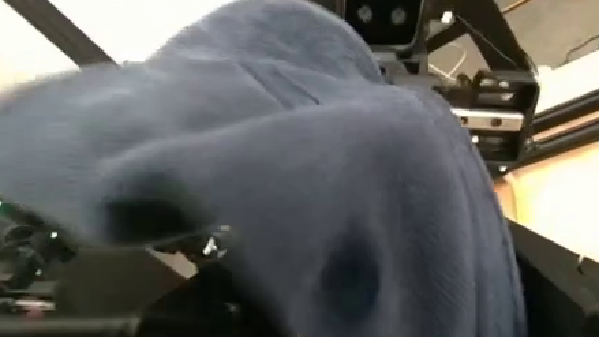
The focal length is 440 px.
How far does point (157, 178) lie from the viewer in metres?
0.067

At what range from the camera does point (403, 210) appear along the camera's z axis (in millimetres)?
65

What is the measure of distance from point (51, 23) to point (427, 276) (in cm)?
71.1

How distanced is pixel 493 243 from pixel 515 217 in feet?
1.737

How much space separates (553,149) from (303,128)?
60.4 centimetres

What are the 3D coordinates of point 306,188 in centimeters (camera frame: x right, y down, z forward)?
(0.1, 0.3, 6.5)

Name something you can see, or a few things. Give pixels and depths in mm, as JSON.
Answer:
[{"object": "cloth", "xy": [300, 171], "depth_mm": 65}]

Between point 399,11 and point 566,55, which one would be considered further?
point 566,55

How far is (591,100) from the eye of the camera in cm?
56.1

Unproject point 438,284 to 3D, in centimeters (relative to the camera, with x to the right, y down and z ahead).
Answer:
(2.1, 1.7, 6.4)

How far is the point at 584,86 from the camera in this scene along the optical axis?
0.596m

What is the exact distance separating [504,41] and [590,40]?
1487 mm

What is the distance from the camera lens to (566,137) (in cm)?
55.5

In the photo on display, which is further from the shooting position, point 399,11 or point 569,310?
point 399,11

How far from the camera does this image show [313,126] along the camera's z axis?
6.7cm

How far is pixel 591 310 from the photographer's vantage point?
5.6 centimetres

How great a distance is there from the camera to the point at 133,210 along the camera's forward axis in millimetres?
68

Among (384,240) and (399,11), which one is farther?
(399,11)
